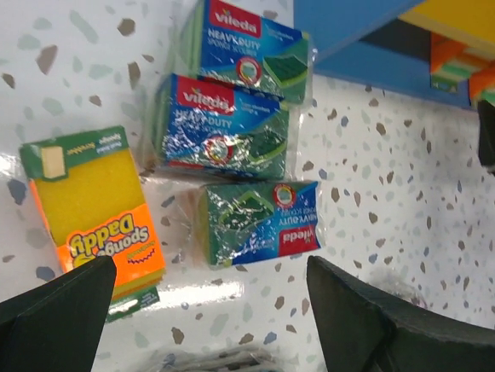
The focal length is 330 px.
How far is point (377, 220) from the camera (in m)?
0.465
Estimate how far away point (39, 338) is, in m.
0.088
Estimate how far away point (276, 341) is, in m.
0.388
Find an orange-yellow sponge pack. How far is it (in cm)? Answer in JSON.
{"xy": [84, 185], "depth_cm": 23.6}
